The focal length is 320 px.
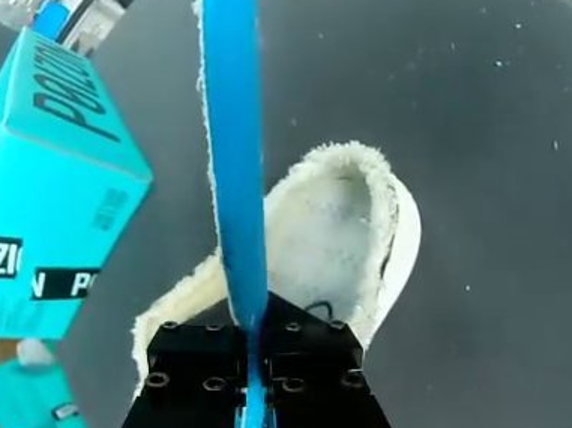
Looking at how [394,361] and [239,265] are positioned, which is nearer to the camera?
[239,265]

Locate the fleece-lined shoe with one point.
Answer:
(341, 227)

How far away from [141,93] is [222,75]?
32.3 centimetres

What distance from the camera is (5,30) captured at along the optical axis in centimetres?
85.9

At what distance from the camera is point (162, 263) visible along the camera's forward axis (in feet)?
0.85

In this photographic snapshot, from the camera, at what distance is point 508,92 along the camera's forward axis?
153mm

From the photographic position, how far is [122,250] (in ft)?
0.95

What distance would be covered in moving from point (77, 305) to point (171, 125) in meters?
0.25

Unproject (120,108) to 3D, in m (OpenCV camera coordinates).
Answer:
(-0.208, -0.131, 0.346)

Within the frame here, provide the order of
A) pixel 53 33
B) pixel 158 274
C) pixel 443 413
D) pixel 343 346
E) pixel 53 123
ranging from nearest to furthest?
pixel 343 346 < pixel 443 413 < pixel 53 123 < pixel 158 274 < pixel 53 33

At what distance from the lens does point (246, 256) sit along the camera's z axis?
8.8cm

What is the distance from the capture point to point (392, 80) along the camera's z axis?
192 mm

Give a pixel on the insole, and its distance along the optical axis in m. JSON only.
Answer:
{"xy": [227, 114], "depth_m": 0.072}

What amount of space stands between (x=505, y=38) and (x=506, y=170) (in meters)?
0.10

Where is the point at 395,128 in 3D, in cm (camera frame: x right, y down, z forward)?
(7.0, -5.2, 18.7)

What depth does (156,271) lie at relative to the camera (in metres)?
0.26

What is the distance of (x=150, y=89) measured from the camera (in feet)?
1.06

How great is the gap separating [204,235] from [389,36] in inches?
8.14

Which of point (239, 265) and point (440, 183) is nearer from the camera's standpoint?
point (239, 265)
